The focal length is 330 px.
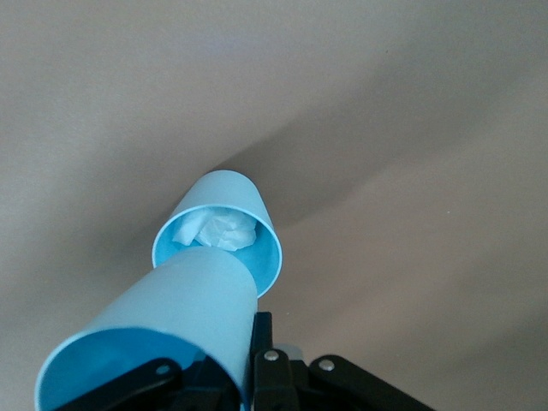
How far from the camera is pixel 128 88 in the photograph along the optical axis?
8.74 inches

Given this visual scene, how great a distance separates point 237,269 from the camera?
15.6 centimetres

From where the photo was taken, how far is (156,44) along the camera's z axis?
0.211m

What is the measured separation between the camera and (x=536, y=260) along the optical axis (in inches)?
12.78

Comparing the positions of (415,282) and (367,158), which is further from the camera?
(415,282)

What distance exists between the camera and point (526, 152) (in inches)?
10.63

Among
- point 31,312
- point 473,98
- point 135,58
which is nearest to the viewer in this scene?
point 135,58

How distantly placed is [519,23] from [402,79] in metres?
0.084

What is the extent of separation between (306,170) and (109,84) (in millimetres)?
152

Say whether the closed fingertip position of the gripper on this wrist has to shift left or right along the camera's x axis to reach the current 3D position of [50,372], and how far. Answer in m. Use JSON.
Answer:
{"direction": "left", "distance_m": 0.067}

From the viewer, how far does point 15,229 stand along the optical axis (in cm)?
26.2

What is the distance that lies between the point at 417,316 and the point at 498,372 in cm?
16.2

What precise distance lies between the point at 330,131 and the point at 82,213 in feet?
0.670

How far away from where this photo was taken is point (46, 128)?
229 millimetres

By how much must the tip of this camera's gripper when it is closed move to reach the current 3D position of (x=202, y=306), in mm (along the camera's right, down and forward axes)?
(-15, -25, -49)

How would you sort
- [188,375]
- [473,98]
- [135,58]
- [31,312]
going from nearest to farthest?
1. [188,375]
2. [135,58]
3. [473,98]
4. [31,312]

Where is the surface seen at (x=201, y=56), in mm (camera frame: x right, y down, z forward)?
(-49, -99, 217)

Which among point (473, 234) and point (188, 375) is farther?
point (473, 234)

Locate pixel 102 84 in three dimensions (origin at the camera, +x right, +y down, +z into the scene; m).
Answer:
(-0.116, -0.082, 0.219)

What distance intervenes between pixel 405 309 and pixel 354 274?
0.256ft

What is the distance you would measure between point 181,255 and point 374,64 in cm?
18.2

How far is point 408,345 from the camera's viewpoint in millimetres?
367

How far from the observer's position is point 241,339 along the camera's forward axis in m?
0.126

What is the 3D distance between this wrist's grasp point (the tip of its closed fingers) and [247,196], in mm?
79

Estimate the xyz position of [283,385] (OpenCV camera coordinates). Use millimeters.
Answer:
(2, 51, 93)

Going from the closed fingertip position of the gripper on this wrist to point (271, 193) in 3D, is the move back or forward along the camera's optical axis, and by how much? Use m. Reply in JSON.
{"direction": "forward", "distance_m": 0.103}

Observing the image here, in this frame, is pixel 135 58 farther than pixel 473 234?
No
